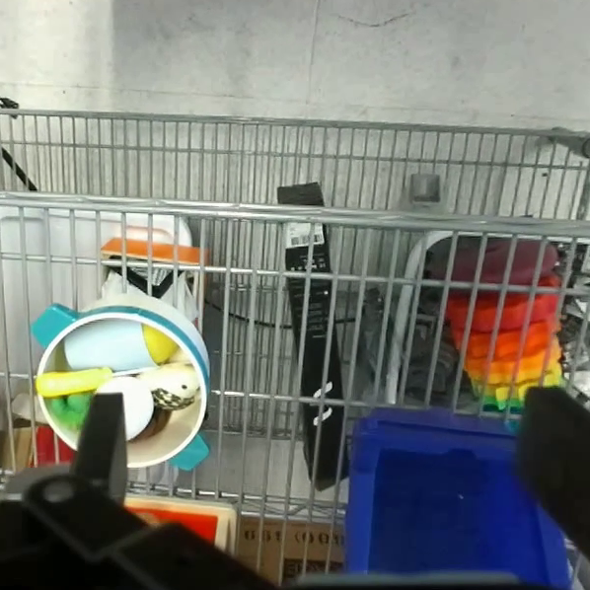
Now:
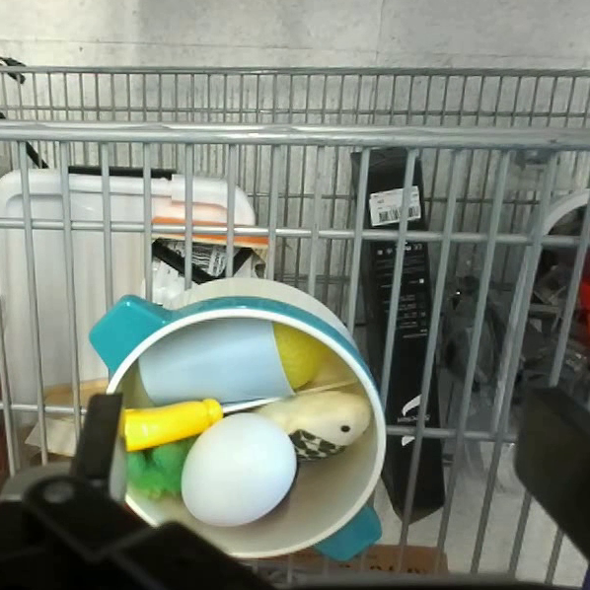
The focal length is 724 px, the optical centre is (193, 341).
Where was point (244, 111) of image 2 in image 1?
[192, 151]
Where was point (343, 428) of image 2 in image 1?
[183, 387]
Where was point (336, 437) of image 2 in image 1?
[180, 392]
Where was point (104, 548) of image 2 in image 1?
on the gripper
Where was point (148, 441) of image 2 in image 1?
[65, 391]
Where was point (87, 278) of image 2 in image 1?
[59, 284]
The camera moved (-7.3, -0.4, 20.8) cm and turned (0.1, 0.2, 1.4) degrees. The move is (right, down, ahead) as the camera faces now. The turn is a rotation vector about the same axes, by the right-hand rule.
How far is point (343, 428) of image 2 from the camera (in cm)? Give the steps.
Same point in image 1: (183, 387)
Lens distortion: small
With the camera's turn undone = (183, 387) rotated by (-0.1, -0.2, -1.4) degrees = (182, 389)
Parallax in x = 182 - 343 = -161 px
Pixels from centre = 182 - 193 = -11 px
Depth = (focal length * move right - pixels from centre * move ahead) / parallax = (724 * (-7.3) - (-11) * 20.8) / (-161) = (-5285.2 - (-228.8)) / (-161) = -5056.4 / (-161) = 31.4 cm
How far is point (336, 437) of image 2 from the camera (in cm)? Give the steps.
Same point in image 1: (180, 392)
Lens distortion: small
With the camera's turn undone = (180, 392) rotated by (-0.1, -0.2, -1.4) degrees = (179, 394)
Parallax in x = 179 - 336 = -157 px
Pixels from centre = 179 - 193 = -14 px
Depth = (focal length * move right - pixels from centre * move ahead) / parallax = (724 * (-7.3) - (-14) * 20.8) / (-157) = (-5285.2 - (-291.2)) / (-157) = -4994 / (-157) = 31.8 cm
